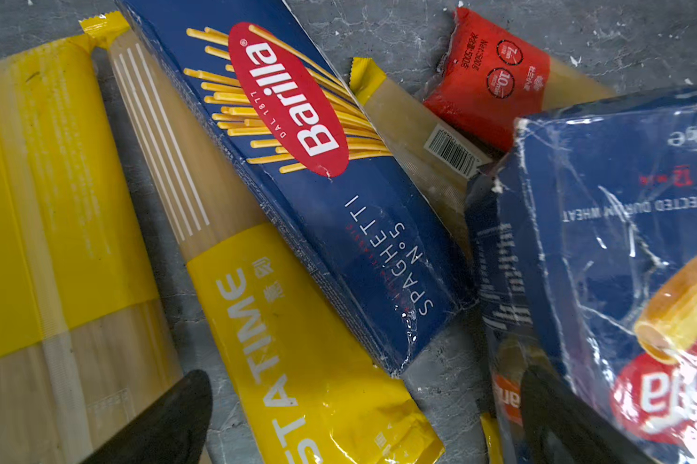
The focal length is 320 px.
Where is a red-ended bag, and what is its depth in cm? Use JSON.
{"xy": [504, 79], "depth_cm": 22.2}
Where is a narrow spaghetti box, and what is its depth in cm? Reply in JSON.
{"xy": [253, 77], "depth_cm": 15.3}
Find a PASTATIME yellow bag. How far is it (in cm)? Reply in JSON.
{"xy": [347, 439], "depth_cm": 15.7}
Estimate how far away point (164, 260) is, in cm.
18.5
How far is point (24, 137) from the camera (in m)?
0.159
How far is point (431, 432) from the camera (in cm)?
17.5
